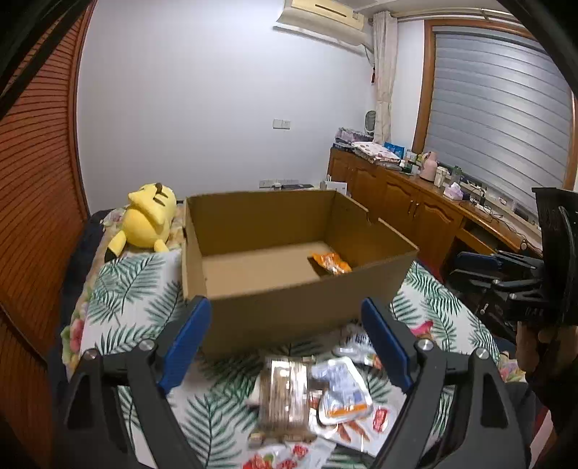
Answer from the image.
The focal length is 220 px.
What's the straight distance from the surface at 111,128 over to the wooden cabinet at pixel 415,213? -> Roughly 256.3 centimetres
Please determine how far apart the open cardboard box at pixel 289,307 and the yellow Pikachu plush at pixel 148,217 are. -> Roughly 79.3 centimetres
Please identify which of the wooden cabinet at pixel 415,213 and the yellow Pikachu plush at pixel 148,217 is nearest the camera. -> The yellow Pikachu plush
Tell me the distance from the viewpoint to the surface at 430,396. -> Roughly 4.4 centimetres
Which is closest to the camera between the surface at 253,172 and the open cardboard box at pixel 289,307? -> The open cardboard box at pixel 289,307
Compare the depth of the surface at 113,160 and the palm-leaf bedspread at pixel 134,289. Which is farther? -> The surface at 113,160
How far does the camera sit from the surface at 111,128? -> Roughly 127.4 centimetres
